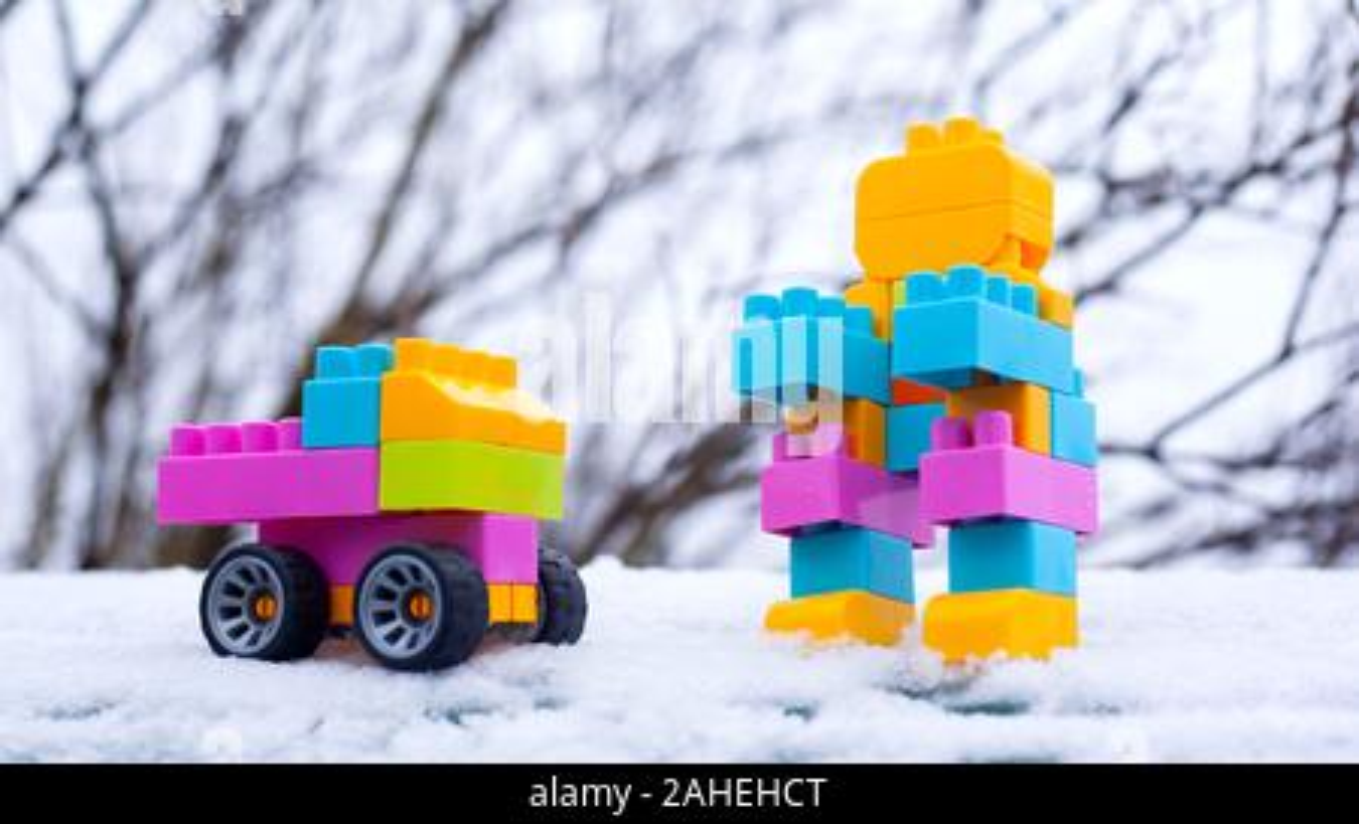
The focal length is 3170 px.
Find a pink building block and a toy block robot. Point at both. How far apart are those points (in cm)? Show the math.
Pink building block: at (439, 529), depth ~ 116.5 cm
Toy block robot: at (928, 408), depth ~ 119.4 cm
Offset in the image plane ~ 18.7 cm
Depth offset = 119.4 - 116.5 = 2.9 cm
Straight-line distance = sqrt(offset in the image plane**2 + depth offset**2) = sqrt(18.7**2 + 2.9**2) = 18.9 cm
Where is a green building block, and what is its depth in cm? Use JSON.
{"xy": [469, 478], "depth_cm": 114.5}
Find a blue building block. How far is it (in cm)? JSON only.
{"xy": [976, 333], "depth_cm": 111.7}
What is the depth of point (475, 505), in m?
1.147
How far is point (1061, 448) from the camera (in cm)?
117.4
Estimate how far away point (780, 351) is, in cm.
116.5
